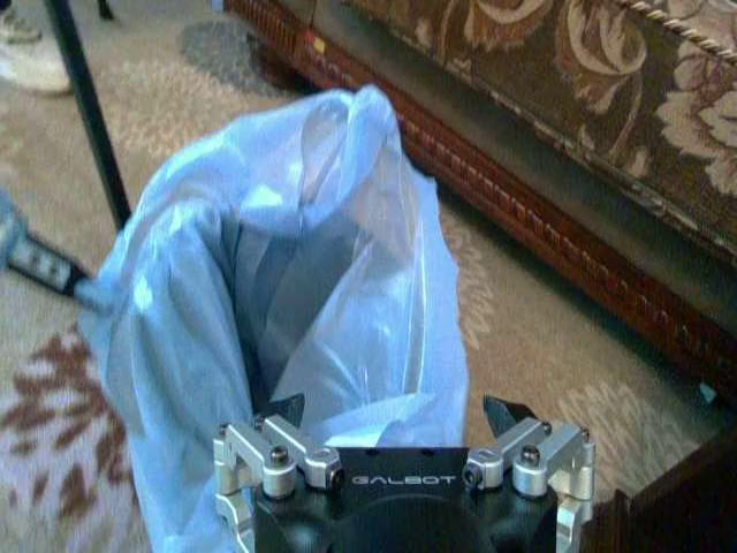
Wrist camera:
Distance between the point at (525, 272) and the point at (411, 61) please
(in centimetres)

It's about 44.5 cm.

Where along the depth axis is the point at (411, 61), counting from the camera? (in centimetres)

79.3 cm, roughly.

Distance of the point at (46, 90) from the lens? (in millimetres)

The depth is 718 mm.

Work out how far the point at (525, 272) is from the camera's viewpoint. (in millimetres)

About 888 mm from the camera.

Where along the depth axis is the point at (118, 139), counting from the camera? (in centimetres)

Close to 71.9 cm.

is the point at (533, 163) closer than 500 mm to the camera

No.

